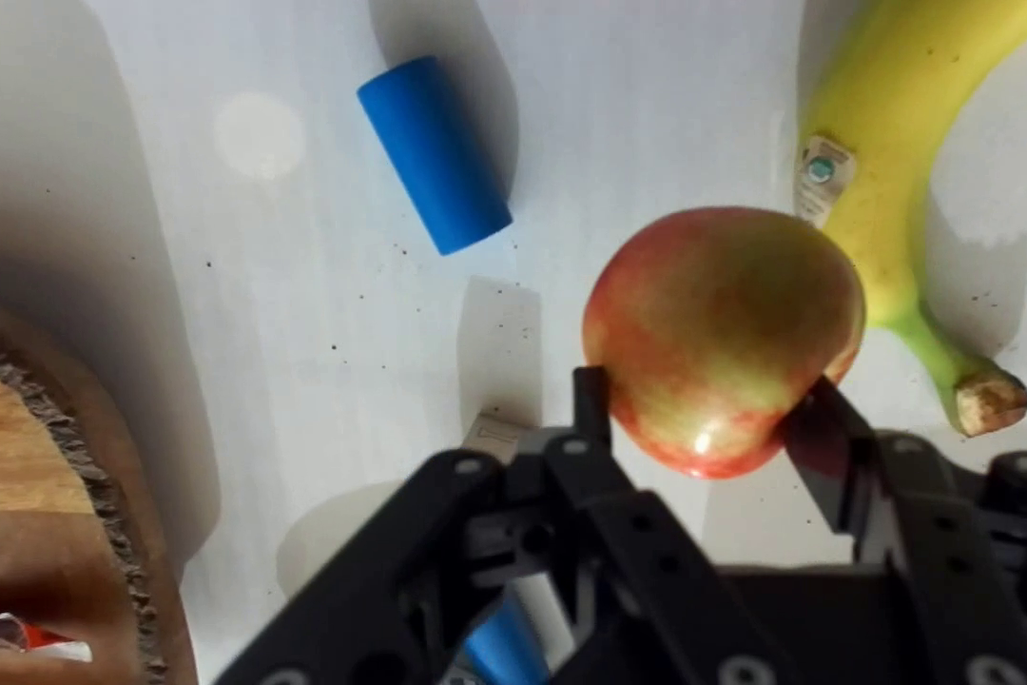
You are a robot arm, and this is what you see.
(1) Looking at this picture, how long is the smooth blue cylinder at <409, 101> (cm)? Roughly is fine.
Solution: Best guess, 6 cm.
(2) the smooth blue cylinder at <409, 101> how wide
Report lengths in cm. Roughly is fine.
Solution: Approximately 3 cm.
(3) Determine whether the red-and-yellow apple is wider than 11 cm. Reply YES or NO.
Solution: NO
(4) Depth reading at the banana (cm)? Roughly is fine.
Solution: The depth is 19 cm.
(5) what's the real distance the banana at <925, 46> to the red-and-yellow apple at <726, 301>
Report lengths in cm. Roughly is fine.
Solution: Just about 11 cm.
